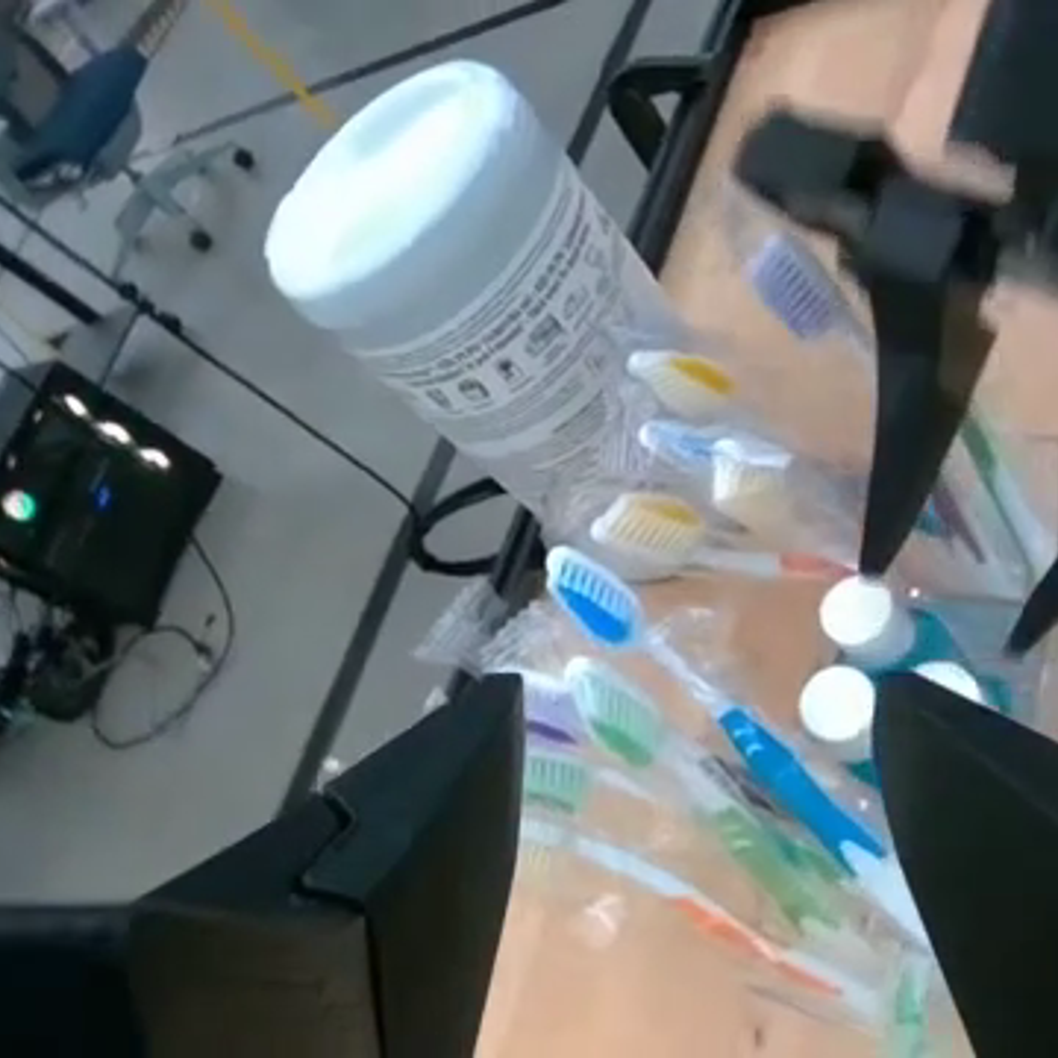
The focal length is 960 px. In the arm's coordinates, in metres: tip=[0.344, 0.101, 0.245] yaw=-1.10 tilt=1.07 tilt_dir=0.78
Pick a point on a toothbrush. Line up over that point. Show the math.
Toothbrush: at (589, 589)
Spot straight below the gripper: (1047, 1037)
Error right in the picture ≈ -0.061 m
Error up in the picture ≈ 0.080 m
Picture right, in the arm's axes = (cos(yaw), sin(yaw)) = (cos(-1.10), sin(-1.10)) = (0.454, -0.891)
Picture up, in the arm's axes = (-sin(yaw), cos(yaw)) = (0.891, 0.454)
Move = error right * picture right + error up * picture up = -0.061 * (0.454, -0.891) + 0.080 * (0.891, 0.454) = (0.044, 0.091) m
New position = tip + move = (0.344, 0.101) + (0.044, 0.091) = (0.388, 0.192) m
Length of the move = sqrt(0.044^2 + 0.091^2) = 0.101 m
Lined up before moving (within 0.02 m)? 0.101 >= 0.02, so no
